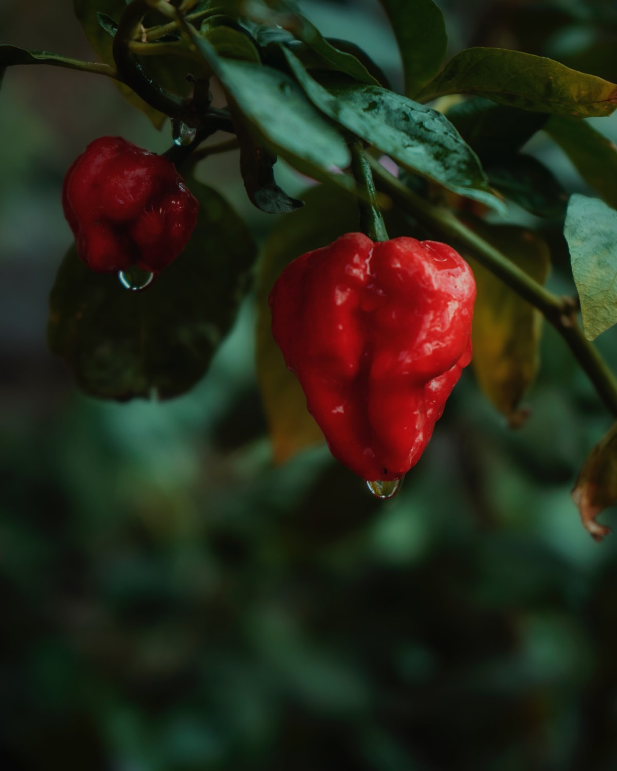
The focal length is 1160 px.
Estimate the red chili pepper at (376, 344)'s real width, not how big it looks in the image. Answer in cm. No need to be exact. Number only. 4
